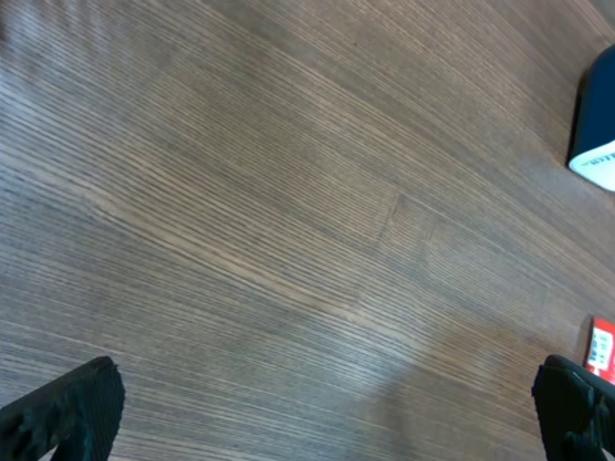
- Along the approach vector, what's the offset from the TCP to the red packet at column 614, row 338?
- Approx. 23.9 centimeters
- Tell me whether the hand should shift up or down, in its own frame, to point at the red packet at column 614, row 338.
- Down
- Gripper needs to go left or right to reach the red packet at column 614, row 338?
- Right
